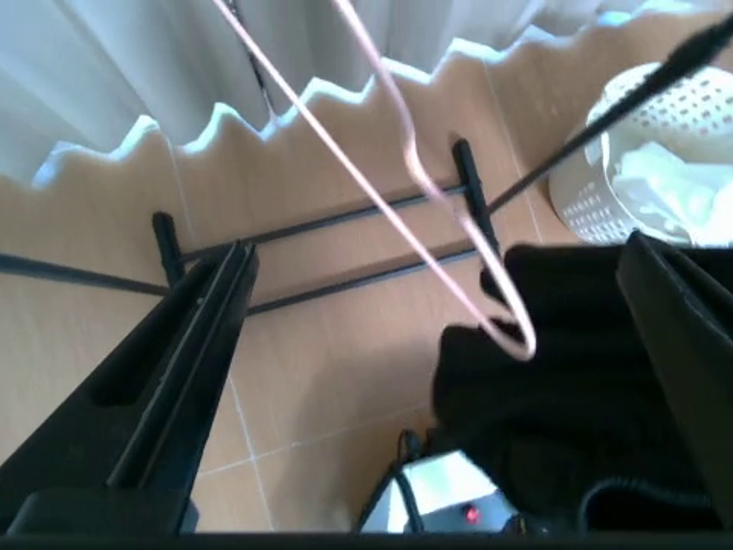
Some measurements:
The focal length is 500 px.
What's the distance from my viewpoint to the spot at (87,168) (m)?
About 1.24 meters
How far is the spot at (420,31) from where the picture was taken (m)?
About 1.09 meters
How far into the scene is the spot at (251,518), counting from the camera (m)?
About 1.17 meters
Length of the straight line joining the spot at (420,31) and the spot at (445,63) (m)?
About 0.23 meters
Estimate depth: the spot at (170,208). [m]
About 1.24 meters
